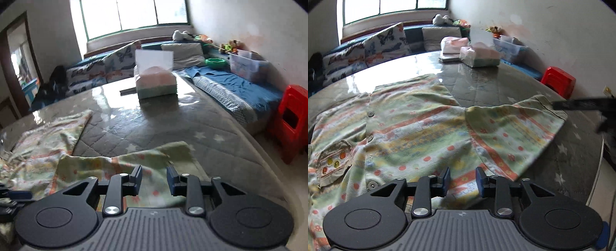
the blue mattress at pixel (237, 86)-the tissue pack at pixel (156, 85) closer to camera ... tissue pack
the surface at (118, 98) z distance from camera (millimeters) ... 429
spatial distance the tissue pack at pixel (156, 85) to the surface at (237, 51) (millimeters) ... 1480
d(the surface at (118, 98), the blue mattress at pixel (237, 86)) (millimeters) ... 1102
